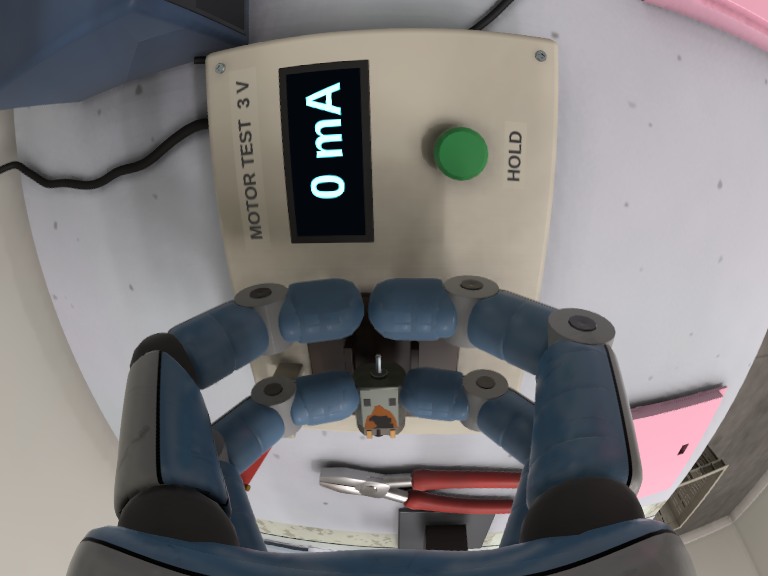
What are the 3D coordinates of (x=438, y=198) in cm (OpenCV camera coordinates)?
(1.9, -3.1, 12.4)

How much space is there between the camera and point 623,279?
0.595 feet

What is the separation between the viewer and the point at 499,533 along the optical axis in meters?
0.302

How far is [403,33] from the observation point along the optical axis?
100 mm

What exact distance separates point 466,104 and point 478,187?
30 millimetres

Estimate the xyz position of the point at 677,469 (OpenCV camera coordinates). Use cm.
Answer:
(28.1, 17.4, 23.7)

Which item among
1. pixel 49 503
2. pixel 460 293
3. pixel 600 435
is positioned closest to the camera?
pixel 600 435

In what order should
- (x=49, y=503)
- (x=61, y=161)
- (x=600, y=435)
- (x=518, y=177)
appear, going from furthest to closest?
(x=49, y=503)
(x=61, y=161)
(x=518, y=177)
(x=600, y=435)

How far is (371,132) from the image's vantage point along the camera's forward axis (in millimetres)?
116

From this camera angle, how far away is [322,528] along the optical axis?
31.2cm

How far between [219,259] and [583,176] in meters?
0.203

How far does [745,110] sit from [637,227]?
121 mm

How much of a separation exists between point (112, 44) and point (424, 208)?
13.5 centimetres

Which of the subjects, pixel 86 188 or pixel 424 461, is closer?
pixel 86 188

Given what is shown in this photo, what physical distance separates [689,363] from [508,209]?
0.220m

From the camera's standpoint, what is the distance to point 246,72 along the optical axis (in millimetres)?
108

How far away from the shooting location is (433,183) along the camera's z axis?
0.401ft

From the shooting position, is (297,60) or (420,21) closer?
(297,60)

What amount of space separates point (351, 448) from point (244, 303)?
7.63 inches

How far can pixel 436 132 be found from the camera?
115 millimetres

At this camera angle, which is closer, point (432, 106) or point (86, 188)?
point (432, 106)

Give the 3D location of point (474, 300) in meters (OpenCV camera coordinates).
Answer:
(0.024, 0.003, 0.095)

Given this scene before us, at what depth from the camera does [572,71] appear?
139 millimetres
